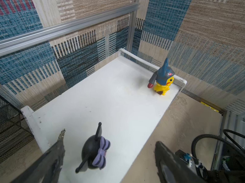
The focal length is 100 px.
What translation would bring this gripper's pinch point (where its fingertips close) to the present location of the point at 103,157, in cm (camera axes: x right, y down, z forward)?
(-1.0, 2.5, 2.8)

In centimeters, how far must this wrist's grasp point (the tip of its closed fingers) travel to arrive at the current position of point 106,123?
10.7

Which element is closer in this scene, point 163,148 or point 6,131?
point 163,148

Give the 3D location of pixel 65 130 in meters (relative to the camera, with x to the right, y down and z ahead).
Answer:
(-0.106, 0.068, 0.180)

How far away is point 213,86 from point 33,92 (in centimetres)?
95.9

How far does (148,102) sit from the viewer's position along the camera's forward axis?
0.787ft

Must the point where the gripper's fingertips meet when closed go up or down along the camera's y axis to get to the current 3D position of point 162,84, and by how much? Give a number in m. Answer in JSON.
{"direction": "up", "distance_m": 0.063}

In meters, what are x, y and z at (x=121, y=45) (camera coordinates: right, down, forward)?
(-0.011, -0.336, 0.798)

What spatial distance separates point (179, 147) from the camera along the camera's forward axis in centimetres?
52.4

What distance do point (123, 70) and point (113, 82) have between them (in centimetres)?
5.3

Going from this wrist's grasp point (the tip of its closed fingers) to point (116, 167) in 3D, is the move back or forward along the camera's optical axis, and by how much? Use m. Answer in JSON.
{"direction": "forward", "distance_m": 0.065}

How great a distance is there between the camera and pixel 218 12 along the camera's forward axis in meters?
0.488

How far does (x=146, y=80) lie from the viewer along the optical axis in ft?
0.933

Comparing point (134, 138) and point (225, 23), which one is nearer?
point (134, 138)

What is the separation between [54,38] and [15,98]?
293mm

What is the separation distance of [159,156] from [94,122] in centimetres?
13.5

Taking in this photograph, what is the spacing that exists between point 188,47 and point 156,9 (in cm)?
27.0

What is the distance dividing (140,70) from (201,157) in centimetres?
49.0

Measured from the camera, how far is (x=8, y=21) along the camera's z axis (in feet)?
0.851

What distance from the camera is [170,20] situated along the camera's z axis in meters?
0.602

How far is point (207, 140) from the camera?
1.853ft

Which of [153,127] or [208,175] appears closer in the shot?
[153,127]

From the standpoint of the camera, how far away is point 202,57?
61.3cm

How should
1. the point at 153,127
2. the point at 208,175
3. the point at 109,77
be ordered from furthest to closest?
the point at 208,175
the point at 109,77
the point at 153,127

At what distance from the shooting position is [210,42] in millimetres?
560

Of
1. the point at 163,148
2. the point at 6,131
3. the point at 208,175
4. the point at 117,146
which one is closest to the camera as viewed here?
the point at 163,148

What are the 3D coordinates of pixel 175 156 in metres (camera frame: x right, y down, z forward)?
(0.036, 0.042, 0.077)
